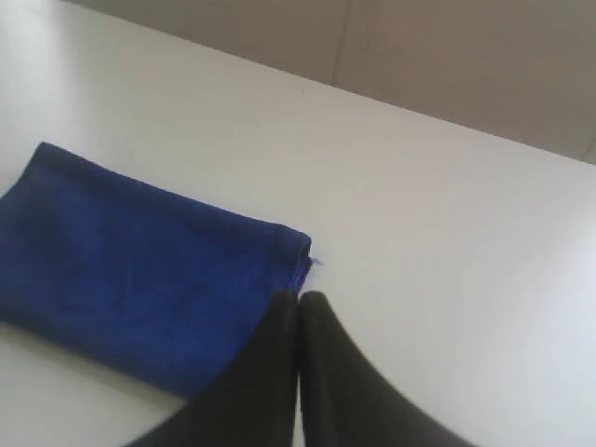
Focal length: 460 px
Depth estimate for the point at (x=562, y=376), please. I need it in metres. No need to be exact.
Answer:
Around 0.38 metres.
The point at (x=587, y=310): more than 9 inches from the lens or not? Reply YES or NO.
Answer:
YES
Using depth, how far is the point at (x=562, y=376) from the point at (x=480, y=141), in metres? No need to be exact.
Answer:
Roughly 0.34 metres in a straight line.
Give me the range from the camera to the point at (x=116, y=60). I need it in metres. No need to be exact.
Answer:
Its depth is about 0.69 metres.
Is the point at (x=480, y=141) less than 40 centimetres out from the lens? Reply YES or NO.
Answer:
NO
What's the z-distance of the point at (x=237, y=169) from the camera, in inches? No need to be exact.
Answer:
Roughly 21 inches.
